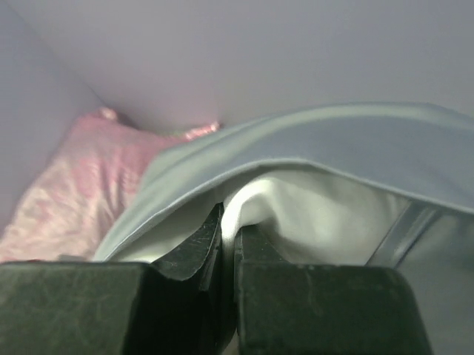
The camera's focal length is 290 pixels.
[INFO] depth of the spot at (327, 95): 28.1 in.
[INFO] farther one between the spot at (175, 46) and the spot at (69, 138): The spot at (69, 138).
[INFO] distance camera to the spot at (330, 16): 21.5 in.
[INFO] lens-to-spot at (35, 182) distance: 28.8 in.
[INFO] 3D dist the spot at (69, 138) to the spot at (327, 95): 27.8 in.
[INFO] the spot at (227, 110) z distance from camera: 33.3 in.
